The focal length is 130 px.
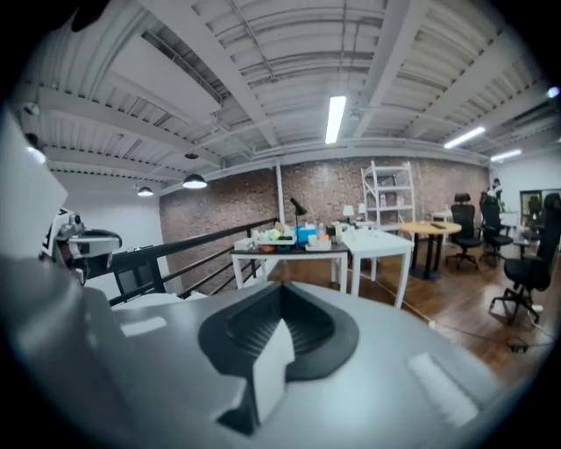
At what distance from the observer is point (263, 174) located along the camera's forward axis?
3505 millimetres

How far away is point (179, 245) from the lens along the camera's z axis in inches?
31.89

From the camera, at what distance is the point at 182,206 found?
421.5cm

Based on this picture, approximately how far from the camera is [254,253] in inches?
50.74

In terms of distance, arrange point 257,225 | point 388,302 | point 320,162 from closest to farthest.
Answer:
1. point 388,302
2. point 257,225
3. point 320,162

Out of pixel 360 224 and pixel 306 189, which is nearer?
pixel 360 224

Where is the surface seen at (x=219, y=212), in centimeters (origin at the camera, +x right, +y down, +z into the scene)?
(-197.1, -15.1, 385.5)

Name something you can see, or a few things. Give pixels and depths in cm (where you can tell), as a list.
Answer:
- shelf [389,197]: 273.1 cm
- white strip [270,373]

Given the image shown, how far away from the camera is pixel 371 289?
1424 millimetres

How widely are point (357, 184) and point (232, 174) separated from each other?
3.48 meters

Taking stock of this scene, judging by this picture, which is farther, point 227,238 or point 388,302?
point 227,238

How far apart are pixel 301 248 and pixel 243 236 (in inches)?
111.53

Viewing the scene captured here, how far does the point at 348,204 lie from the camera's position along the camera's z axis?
3.05 metres

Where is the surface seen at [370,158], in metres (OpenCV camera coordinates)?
(2.244, -1.519, 2.838)

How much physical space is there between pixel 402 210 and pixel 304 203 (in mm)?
2599

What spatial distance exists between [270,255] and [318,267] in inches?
61.14

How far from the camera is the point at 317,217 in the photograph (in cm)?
323.9

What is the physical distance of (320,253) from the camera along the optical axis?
1.11 metres
